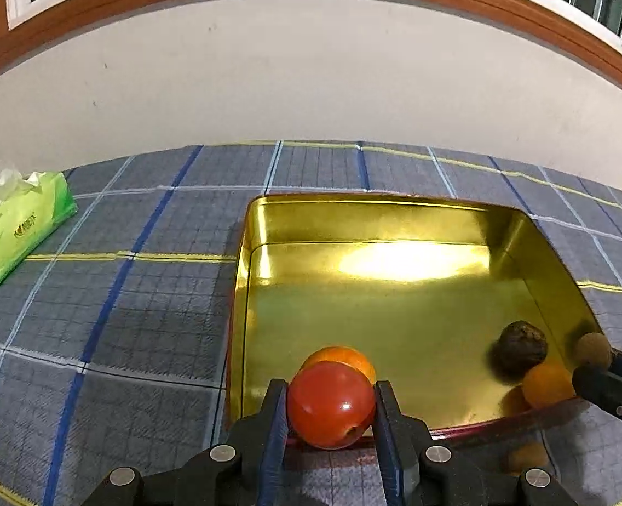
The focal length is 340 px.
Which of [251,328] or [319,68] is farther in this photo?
[319,68]

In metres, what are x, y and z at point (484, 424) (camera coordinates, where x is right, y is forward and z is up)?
(0.078, 0.122, -0.075)

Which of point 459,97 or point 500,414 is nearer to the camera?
point 500,414

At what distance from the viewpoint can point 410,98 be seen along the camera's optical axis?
522 mm

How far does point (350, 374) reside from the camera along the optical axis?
10.4cm

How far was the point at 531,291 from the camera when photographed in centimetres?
24.9

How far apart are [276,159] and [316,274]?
0.651 feet

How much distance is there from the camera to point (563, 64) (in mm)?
437

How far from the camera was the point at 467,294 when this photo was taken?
24.8cm

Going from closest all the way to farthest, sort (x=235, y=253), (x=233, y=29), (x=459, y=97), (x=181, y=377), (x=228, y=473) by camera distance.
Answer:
(x=228, y=473) → (x=181, y=377) → (x=235, y=253) → (x=233, y=29) → (x=459, y=97)

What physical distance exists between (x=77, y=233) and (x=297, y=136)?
39.0 centimetres

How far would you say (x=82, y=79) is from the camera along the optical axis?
44.6cm

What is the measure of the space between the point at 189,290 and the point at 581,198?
0.569 metres

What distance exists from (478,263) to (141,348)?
0.924 ft

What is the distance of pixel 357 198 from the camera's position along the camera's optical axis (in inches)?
10.06

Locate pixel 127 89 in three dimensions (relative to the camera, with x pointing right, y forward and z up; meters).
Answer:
(-0.319, 0.477, 0.296)

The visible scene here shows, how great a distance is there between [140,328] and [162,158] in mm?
274

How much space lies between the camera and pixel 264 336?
214mm

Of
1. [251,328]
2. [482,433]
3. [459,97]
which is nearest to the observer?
[482,433]

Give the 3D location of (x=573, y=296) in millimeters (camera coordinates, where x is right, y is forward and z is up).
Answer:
(195, 194, -25)

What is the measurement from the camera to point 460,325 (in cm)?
22.4

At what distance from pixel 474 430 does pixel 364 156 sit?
354mm

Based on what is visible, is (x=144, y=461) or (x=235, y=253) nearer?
(x=144, y=461)
